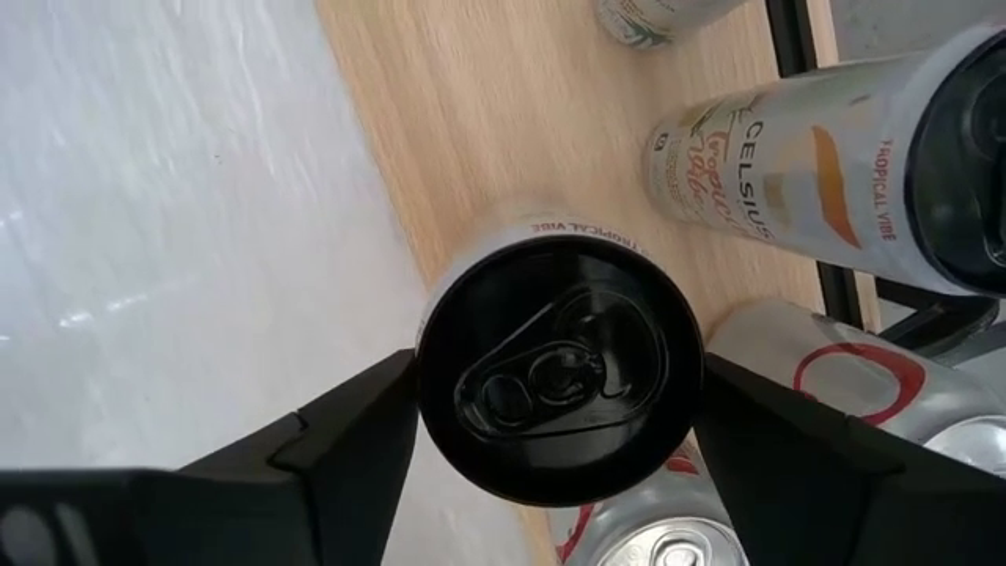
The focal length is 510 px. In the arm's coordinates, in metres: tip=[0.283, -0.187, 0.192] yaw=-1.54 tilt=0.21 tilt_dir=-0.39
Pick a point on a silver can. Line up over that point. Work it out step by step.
Silver can: pixel (662, 524)
Spot straight below the gripper: (557, 371)
Error right in the picture ≈ 0.039 m
Error up in the picture ≈ -0.060 m
Picture right, in the arm's axes = (cos(yaw), sin(yaw)) = (cos(-1.54), sin(-1.54)) = (0.031, -1.000)
Picture up, in the arm's axes = (-sin(yaw), cos(yaw)) = (1.000, 0.031)
Move = error right · picture right + error up · picture up = 0.039 · (0.031, -1.000) + (-0.060) · (1.000, 0.031) = (-0.059, -0.041) m
Target = tip + move = (0.283, -0.187) + (-0.059, -0.041) = (0.224, -0.228) m
Distance to move = √((-0.059)² + (-0.041)²) = 0.072 m
Lined up to begin with (within 0.02 m)? 0.072 ≥ 0.02, so no
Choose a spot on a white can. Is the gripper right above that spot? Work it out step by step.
White can: pixel (648, 24)
Spot straight below the gripper: (557, 371)
Error right in the picture ≈ 0.054 m
Error up in the picture ≈ 0.105 m
Picture right, in the arm's axes = (cos(yaw), sin(yaw)) = (cos(-1.54), sin(-1.54)) = (0.031, -1.000)
Picture up, in the arm's axes = (-sin(yaw), cos(yaw)) = (1.000, 0.031)
Move = error right · picture right + error up · picture up = 0.054 · (0.031, -1.000) + 0.105 · (1.000, 0.031) = (0.107, -0.051) m
Target = tip + move = (0.283, -0.187) + (0.107, -0.051) = (0.390, -0.238) m
Distance to move = √(0.107² + (-0.051)²) = 0.119 m
Lined up (within 0.02 m)? 0.119 ≥ 0.02, so no
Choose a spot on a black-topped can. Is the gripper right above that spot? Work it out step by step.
Black-topped can: pixel (560, 348)
Spot straight below the gripper: (557, 371)
Error right in the picture ≈ -0.002 m
Error up in the picture ≈ 0.008 m
Picture right, in the arm's axes = (cos(yaw), sin(yaw)) = (cos(-1.54), sin(-1.54)) = (0.031, -1.000)
Picture up, in the arm's axes = (-sin(yaw), cos(yaw)) = (1.000, 0.031)
Move = error right · picture right + error up · picture up = -0.002 · (0.031, -1.000) + 0.008 · (1.000, 0.031) = (0.008, 0.002) m
Target = tip + move = (0.283, -0.187) + (0.008, 0.002) = (0.291, -0.185) m
Distance to move = √(0.008² + 0.002²) = 0.008 m
Lined up (within 0.02 m)? 0.008 < 0.02, so yes
